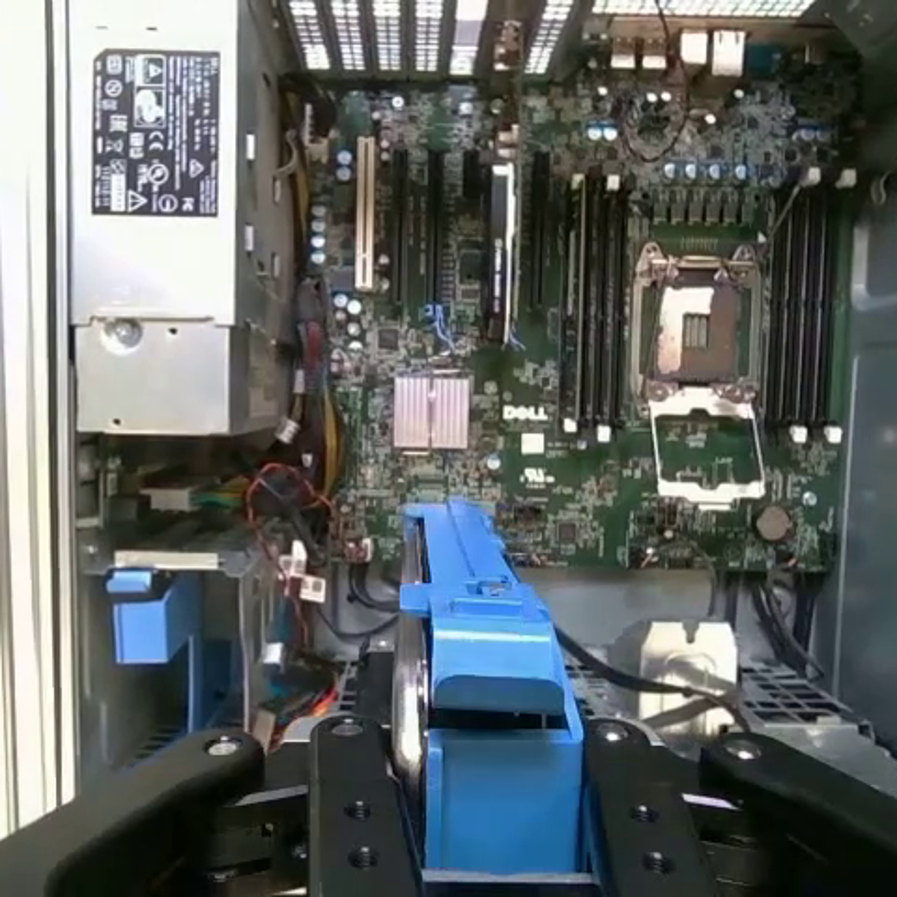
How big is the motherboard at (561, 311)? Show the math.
Physical span ~ 30.9 cm
Endpoints: (333, 311), (847, 311)
Span in the image = 847 - 333 = 514 px
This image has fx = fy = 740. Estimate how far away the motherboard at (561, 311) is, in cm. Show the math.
Distance = focal length * physical span / span in the image = 740 * 30.9 / 514 = 44.5 cm
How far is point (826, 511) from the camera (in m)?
0.45
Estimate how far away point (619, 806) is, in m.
0.09
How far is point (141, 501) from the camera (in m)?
0.34
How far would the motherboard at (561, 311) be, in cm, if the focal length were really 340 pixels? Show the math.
Distance = focal length * physical span / span in the image = 340 * 30.9 / 514 = 20.4 cm
